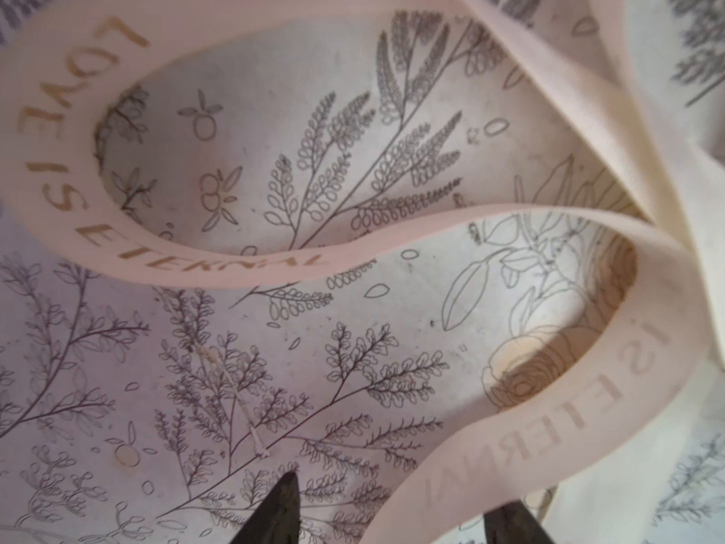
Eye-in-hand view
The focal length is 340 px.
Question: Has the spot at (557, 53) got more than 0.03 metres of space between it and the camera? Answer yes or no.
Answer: yes

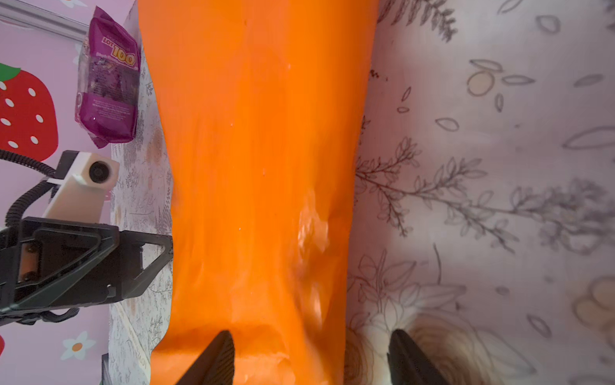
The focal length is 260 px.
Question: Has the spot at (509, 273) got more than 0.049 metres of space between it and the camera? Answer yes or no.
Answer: yes

